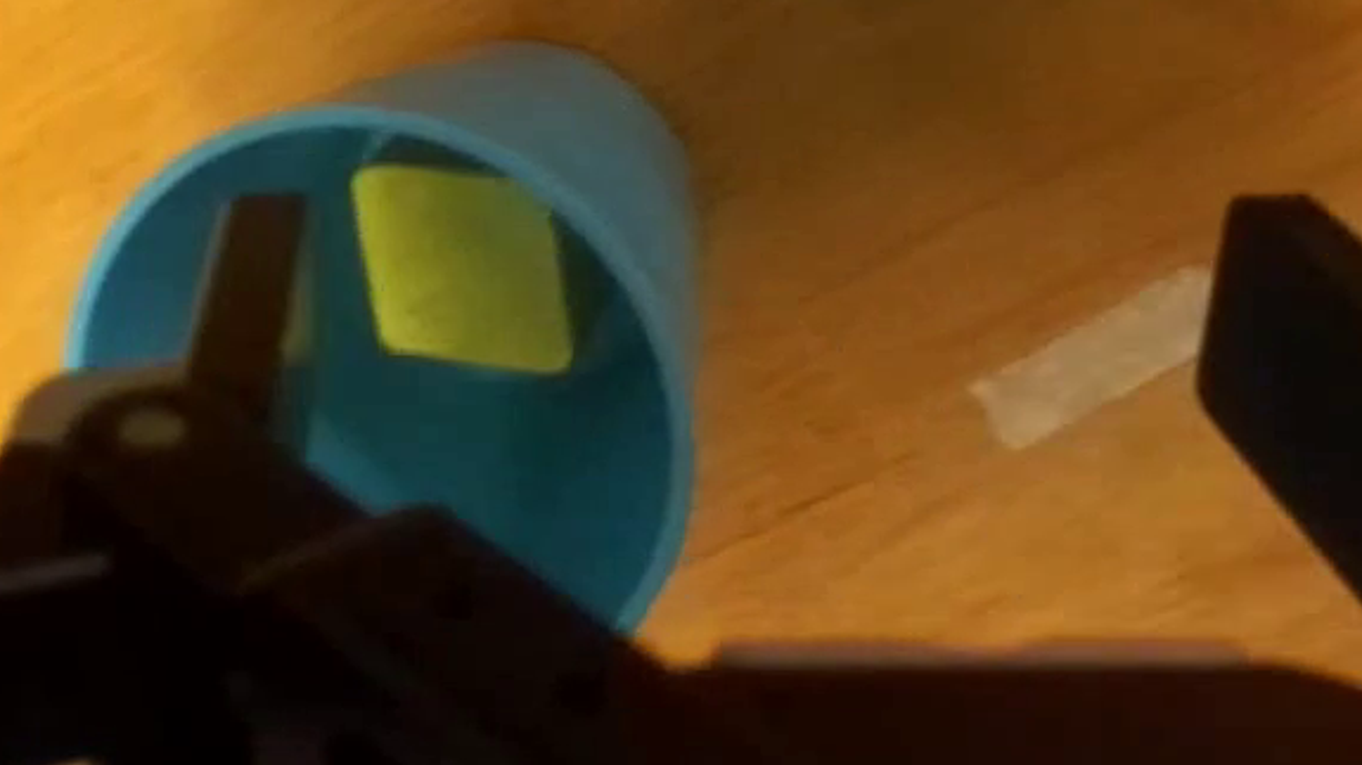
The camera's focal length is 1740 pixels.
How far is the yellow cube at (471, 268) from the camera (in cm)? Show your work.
Actual size ≈ 3.1 cm
Edge pixels: (363, 268), (567, 268)
Apparent size = 567 - 363 = 204 px
Depth = focal length × actual size / apparent size = 1740 × 3.1 / 204 = 26.4 cm
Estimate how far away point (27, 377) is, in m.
0.311
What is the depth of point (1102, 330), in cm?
25.9
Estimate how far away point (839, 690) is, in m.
0.094
